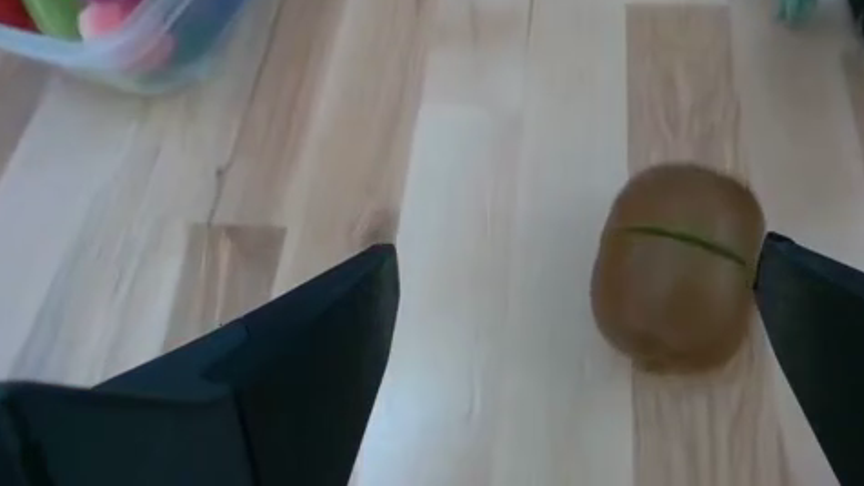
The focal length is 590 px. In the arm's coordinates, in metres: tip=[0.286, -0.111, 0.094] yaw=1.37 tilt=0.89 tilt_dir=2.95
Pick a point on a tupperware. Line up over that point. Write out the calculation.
Tupperware: at (191, 11)
Going straight down, the gripper lands at: (555, 378)
Gap right in the picture ~ -0.145 m
Gap up in the picture ~ 0.136 m
Picture right, in the arm's axes = (cos(yaw), sin(yaw)) = (cos(1.37), sin(1.37)) = (0.199, 0.980)
Picture up, in the arm's axes = (-sin(yaw), cos(yaw)) = (-0.980, 0.199)
Move = gap right * picture right + gap up * picture up = -0.145 * (0.199, 0.980) + 0.136 * (-0.980, 0.199) = (-0.162, -0.115) m
New position = tip + move = (0.286, -0.111) + (-0.162, -0.115) = (0.124, -0.226) m
Length of the move = sqrt((-0.162)**2 + (-0.115)**2) = 0.199 m
Already lined up (within 0.02 m)? 0.199 >= 0.02, so no
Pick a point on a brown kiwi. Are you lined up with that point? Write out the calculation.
Brown kiwi: at (672, 295)
Going straight down, the gripper lands at: (555, 378)
Gap right in the picture ~ 0.031 m
Gap up in the picture ~ 0.012 m
Picture right, in the arm's axes = (cos(yaw), sin(yaw)) = (cos(1.37), sin(1.37)) = (0.199, 0.980)
Picture up, in the arm's axes = (-sin(yaw), cos(yaw)) = (-0.980, 0.199)
Move = gap right * picture right + gap up * picture up = 0.031 * (0.199, 0.980) + 0.012 * (-0.980, 0.199) = (-0.006, 0.033) m
New position = tip + move = (0.286, -0.111) + (-0.006, 0.033) = (0.280, -0.078) m
Length of the move = sqrt((-0.006)**2 + 0.033**2) = 0.034 m
Lined up (within 0.02 m)? 0.034 >= 0.02, so no
